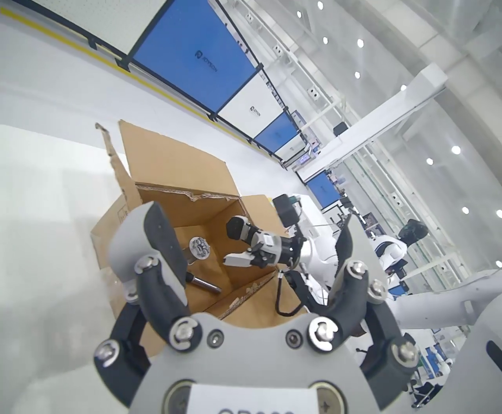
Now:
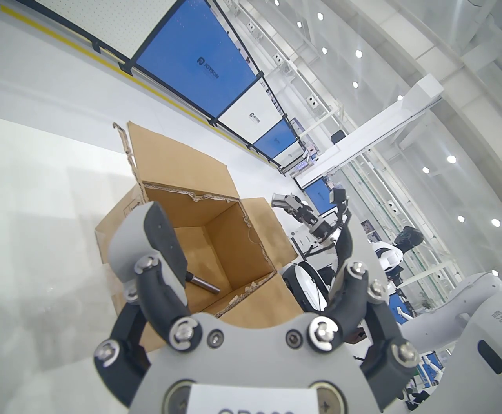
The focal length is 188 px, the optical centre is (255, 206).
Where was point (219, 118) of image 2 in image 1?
[218, 113]
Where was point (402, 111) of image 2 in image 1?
[406, 101]
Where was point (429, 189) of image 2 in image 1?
[433, 181]
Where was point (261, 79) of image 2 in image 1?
[261, 71]
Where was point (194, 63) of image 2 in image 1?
[192, 57]
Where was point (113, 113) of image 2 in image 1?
[110, 111]
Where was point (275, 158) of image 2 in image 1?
[276, 152]
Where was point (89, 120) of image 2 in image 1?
[87, 118]
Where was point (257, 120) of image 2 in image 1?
[258, 113]
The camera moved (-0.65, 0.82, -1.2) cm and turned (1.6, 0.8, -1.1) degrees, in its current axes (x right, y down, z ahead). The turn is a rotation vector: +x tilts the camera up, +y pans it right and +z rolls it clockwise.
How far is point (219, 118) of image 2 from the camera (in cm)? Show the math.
In image 1: (218, 113)
Lens distortion: small
Without the rotation = (218, 113) rotated by (-1.6, -0.8, 1.1) degrees = (218, 118)
Disparity in x = 218 - 219 = -1 px, too small to triangulate
Depth by eye ≈ 317.4 cm
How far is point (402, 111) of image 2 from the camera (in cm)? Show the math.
In image 1: (406, 101)
Lens distortion: too large to triangulate
Depth by eye ≈ 530.4 cm
